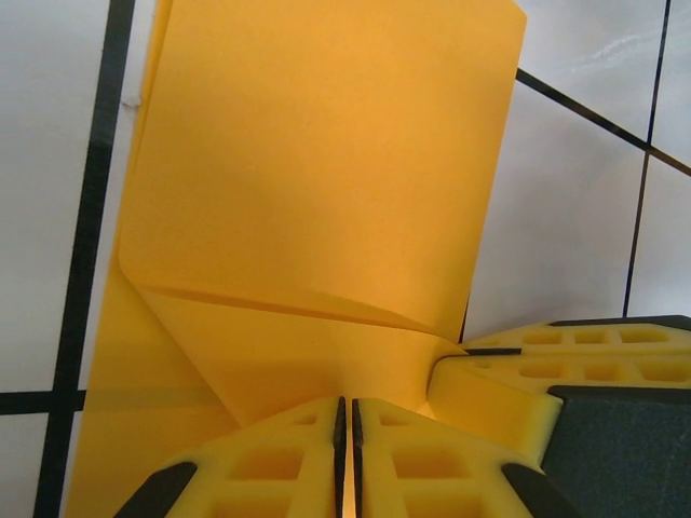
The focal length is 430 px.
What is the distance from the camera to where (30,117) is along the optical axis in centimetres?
7.2

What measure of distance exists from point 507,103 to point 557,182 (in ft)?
0.120

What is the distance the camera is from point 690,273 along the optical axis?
0.700ft

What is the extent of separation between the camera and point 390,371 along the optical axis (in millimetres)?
114

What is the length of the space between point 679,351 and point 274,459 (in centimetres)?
9.5

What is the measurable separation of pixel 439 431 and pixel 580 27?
153mm

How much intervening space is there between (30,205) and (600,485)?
0.120 meters

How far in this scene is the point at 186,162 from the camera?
0.085m

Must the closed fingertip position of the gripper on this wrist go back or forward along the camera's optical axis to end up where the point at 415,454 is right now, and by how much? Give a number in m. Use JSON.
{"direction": "back", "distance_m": 0.023}

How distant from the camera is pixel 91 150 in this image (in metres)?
0.077

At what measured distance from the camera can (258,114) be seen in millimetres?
93

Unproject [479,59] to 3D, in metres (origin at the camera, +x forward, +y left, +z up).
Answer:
(0.126, -0.040, 0.060)

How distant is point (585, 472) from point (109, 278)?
0.333 ft

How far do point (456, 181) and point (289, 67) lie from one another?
0.187 feet

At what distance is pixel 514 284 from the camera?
5.58 inches

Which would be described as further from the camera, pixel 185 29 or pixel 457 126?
pixel 457 126

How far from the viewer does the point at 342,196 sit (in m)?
0.105

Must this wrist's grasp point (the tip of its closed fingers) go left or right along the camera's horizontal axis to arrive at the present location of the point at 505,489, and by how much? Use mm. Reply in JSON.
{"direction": "right", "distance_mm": 21}

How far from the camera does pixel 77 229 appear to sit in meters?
0.077

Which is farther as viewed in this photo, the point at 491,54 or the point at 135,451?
the point at 491,54

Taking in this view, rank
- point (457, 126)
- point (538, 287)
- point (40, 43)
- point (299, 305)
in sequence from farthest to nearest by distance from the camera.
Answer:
1. point (538, 287)
2. point (457, 126)
3. point (299, 305)
4. point (40, 43)

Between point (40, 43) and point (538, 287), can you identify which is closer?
point (40, 43)

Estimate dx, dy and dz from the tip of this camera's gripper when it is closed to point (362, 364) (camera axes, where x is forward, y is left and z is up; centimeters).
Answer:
(1.5, -0.3, 0.8)

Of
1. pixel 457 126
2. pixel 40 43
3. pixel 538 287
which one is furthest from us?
pixel 538 287

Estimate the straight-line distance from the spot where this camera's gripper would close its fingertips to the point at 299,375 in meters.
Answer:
0.015

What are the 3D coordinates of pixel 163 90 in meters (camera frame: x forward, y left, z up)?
(0.082, 0.035, 0.033)

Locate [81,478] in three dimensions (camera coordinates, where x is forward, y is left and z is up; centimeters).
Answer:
(8.0, 5.0, -4.1)
